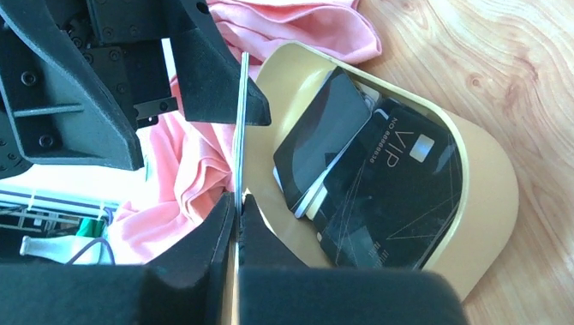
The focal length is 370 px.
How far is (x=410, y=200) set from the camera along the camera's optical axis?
0.168 meters

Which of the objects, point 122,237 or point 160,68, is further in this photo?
point 122,237

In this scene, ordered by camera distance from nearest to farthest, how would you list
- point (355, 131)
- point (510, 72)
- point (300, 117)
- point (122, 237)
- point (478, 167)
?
point (478, 167), point (510, 72), point (355, 131), point (300, 117), point (122, 237)

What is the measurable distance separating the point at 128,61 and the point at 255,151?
0.113 meters

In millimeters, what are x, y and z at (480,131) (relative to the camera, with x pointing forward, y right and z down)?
(149, 74, -12)

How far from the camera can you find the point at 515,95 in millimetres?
162

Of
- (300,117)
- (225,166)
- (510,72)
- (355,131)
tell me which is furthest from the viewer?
(225,166)

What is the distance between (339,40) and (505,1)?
10.7cm

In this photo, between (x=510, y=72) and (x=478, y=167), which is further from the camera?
(x=510, y=72)

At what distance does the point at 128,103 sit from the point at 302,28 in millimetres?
142

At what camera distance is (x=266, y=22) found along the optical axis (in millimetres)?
278

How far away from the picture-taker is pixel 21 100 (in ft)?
0.511

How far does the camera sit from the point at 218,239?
93 mm

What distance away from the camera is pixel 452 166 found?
155mm

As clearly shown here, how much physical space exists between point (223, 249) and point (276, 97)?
20.5 centimetres

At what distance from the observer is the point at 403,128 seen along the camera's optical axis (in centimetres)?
17.9

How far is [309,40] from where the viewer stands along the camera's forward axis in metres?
0.277

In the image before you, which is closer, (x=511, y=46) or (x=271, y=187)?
(x=511, y=46)

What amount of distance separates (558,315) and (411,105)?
0.302ft

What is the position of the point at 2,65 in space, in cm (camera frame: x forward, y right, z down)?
(15.0, -12.6, -4.3)

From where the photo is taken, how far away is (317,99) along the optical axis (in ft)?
0.811

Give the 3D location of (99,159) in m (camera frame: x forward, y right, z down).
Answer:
(0.141, -0.075, -0.001)

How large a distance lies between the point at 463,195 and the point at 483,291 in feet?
0.183
